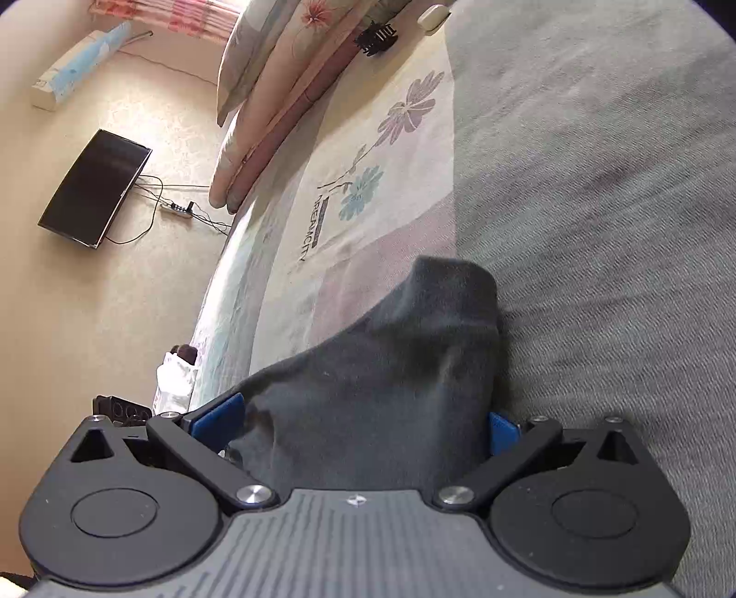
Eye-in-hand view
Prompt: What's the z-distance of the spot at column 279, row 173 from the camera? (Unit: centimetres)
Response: That's 78.4 centimetres.

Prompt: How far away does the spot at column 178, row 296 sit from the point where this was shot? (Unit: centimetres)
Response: Around 172.5 centimetres.

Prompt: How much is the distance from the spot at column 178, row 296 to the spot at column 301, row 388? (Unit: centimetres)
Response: ~176.9 centimetres

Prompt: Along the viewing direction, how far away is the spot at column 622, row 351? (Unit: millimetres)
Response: I'd say 96 millimetres.

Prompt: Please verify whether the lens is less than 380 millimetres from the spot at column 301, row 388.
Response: Yes

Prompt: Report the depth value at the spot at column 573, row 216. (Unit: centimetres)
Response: It's about 12.6 centimetres away.

